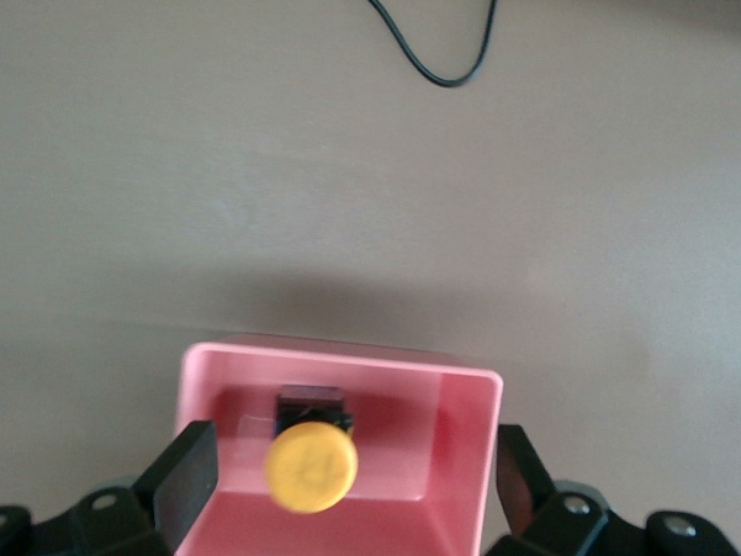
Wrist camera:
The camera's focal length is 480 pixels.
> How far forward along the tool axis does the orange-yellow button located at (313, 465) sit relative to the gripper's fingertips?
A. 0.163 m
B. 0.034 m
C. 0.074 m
B.
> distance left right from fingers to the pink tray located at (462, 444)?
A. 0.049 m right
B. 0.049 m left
A.
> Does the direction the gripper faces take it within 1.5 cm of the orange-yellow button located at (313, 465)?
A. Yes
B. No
B.
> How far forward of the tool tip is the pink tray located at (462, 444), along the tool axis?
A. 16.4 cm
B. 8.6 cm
B.
